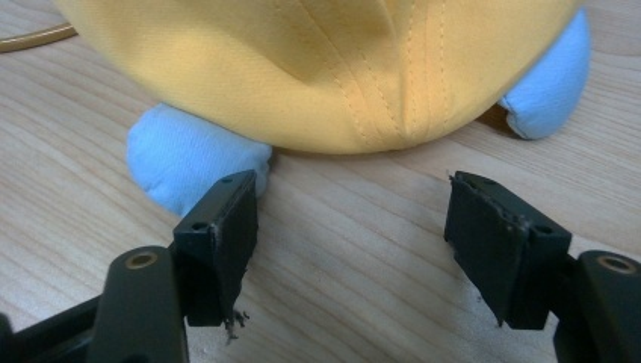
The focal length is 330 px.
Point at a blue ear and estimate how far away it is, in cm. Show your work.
Location: (540, 102)
Endpoints: (515, 131), (588, 47)
Apparent span = √((588 - 515)² + (131 - 47)²) = 111 px
True span ≈ 3.7 cm
Depth = focal length · true span / apparent span = 330 · 3.7 / 111 = 11.0 cm
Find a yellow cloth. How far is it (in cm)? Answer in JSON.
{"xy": [324, 76], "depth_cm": 9.7}
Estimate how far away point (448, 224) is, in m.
0.10
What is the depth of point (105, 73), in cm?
14.6
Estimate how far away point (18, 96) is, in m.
0.14
